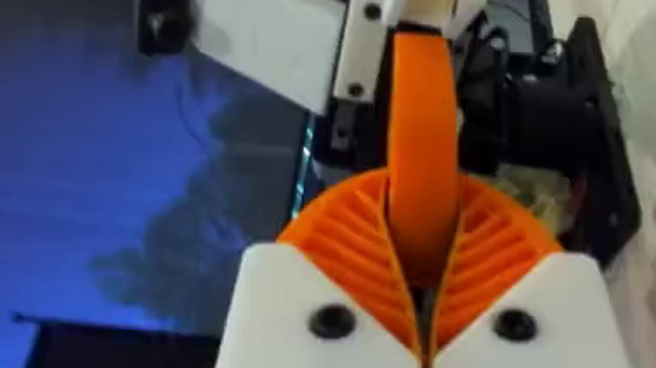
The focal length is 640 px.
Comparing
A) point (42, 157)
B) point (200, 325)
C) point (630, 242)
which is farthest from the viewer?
point (42, 157)

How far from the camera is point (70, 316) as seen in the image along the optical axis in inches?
87.93

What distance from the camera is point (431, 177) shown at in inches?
5.68

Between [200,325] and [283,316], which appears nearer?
[283,316]

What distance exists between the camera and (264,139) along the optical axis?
2518 mm

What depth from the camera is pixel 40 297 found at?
2.257 metres

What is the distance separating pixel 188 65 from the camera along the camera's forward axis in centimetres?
267.6

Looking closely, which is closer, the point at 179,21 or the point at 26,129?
the point at 179,21

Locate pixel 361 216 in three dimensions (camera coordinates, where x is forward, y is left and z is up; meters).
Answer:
(0.149, -0.008, -0.007)

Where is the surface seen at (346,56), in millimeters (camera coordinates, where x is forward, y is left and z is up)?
(292, -9, 59)

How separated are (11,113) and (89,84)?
0.954 feet

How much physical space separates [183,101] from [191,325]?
890 millimetres

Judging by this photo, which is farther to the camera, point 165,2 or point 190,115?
point 190,115

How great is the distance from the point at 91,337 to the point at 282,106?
1.124m

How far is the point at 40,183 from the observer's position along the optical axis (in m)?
2.430

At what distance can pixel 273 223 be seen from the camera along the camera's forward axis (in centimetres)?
236.7

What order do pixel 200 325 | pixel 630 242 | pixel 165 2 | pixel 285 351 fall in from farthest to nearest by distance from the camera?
pixel 200 325 → pixel 630 242 → pixel 165 2 → pixel 285 351

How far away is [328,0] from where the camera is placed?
1.063 feet

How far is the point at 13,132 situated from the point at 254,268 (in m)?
2.648

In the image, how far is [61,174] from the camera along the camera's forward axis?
2445 mm

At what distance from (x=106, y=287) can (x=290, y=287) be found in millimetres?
2291

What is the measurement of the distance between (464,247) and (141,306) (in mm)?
2242

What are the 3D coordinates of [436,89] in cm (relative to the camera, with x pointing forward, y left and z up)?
(15.7, -2.7, 2.4)
